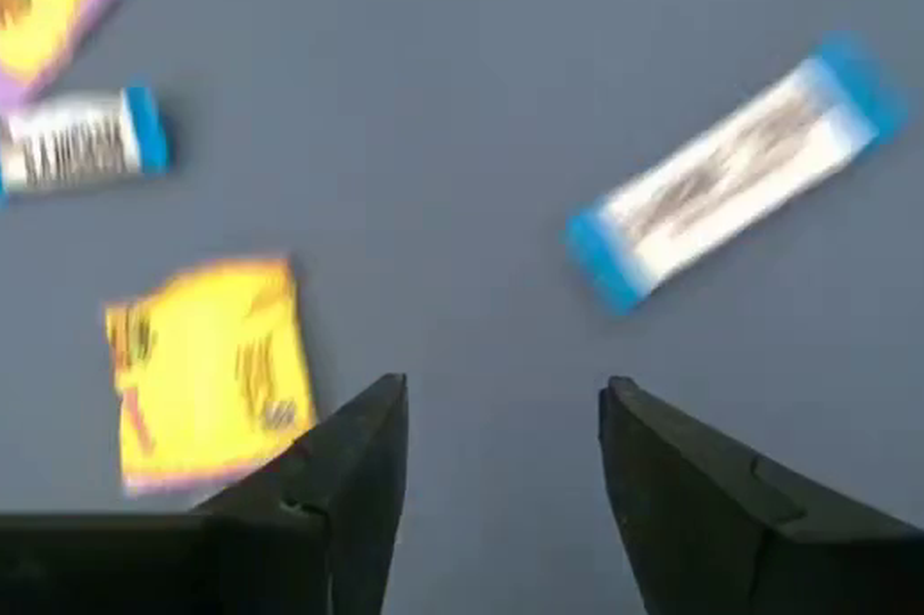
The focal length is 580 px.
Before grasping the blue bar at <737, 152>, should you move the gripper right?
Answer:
yes
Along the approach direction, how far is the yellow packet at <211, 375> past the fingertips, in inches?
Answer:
3.3 in forward.
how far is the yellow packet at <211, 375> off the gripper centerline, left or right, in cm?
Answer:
9.6 cm to the left, roughly.
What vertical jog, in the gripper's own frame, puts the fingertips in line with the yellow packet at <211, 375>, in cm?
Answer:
Shift 4.1 cm down.
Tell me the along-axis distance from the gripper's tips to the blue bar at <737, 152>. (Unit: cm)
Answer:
7.5 cm more.
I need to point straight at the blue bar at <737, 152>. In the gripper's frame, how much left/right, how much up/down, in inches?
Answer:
It's 2.8 in to the right and 1.4 in up.
